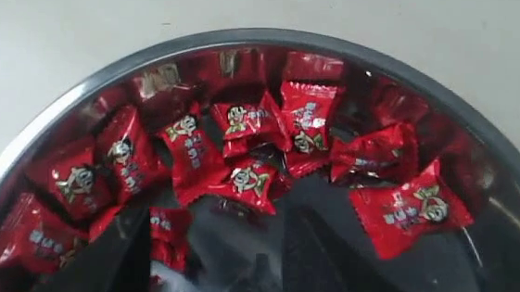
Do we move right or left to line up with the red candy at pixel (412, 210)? right
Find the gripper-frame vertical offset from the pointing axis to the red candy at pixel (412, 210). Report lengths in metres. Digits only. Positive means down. 0.030
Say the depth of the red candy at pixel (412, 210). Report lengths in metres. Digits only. 0.187
